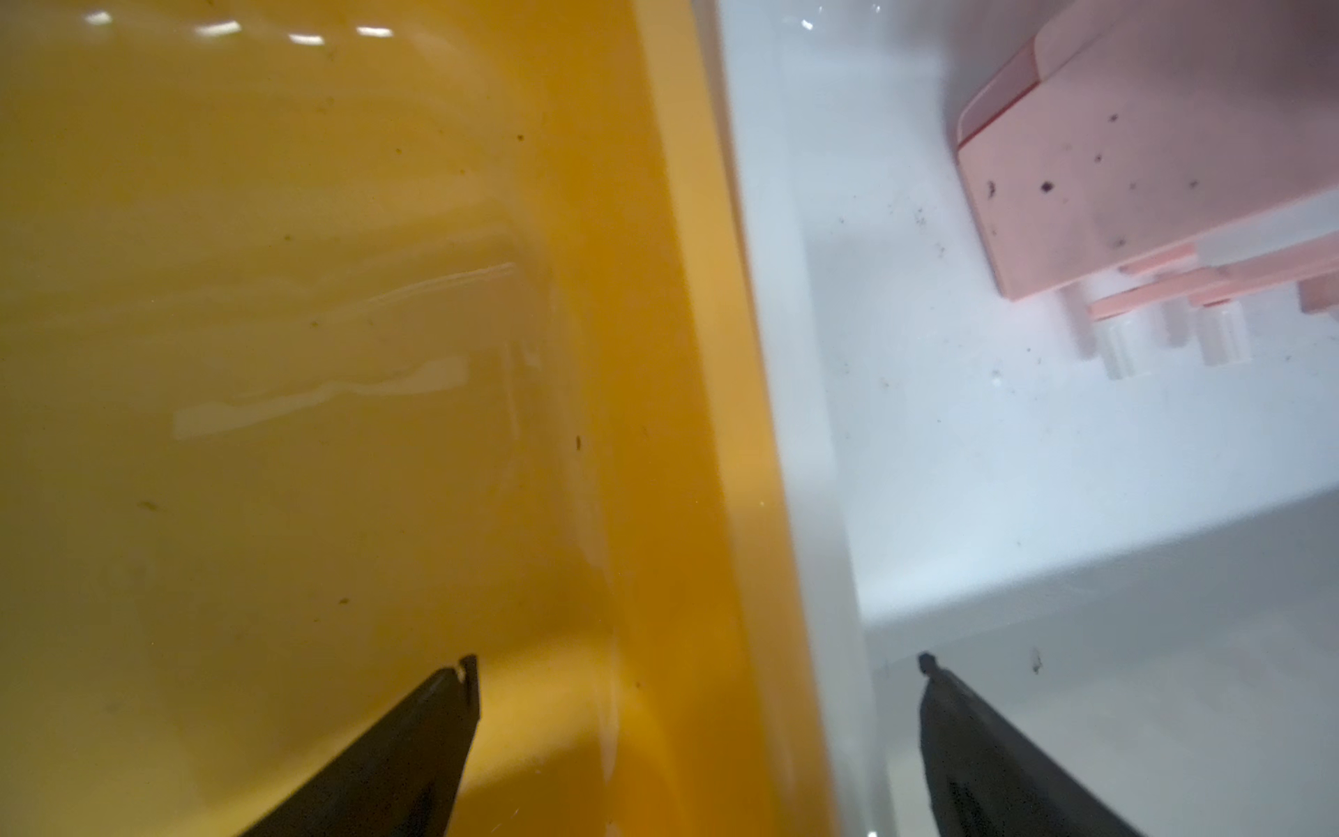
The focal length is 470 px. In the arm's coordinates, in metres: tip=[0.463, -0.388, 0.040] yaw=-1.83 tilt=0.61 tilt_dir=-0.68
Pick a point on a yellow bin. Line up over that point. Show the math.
Yellow bin: pixel (388, 431)
Where the gripper would land: (656, 643)
Error right in the picture ≈ -0.063 m
Error up in the picture ≈ 0.050 m
Picture right, in the arm's axes = (cos(yaw), sin(yaw)) = (cos(-1.83), sin(-1.83)) = (-0.256, -0.967)
Picture up, in the arm's axes = (-sin(yaw), cos(yaw)) = (0.967, -0.256)
Move = error right · picture right + error up · picture up = -0.063 · (-0.256, -0.967) + 0.050 · (0.967, -0.256) = (0.064, 0.048) m
Target = tip + move = (0.463, -0.388) + (0.064, 0.048) = (0.527, -0.340) m
Distance to move = √(0.064² + 0.048²) = 0.080 m
Lined up already (within 0.02 m)? 0.080 ≥ 0.02, so no
